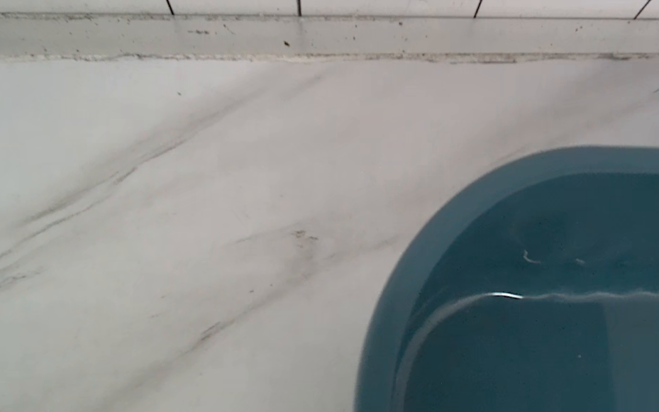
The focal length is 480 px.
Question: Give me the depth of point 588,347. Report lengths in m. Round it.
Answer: Approximately 0.14 m.

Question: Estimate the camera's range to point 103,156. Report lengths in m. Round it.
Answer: Approximately 0.16 m.

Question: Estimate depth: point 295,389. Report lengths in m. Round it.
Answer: Approximately 0.14 m.

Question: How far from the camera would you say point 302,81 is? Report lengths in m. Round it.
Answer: Approximately 0.18 m.

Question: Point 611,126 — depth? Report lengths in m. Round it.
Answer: Approximately 0.17 m.

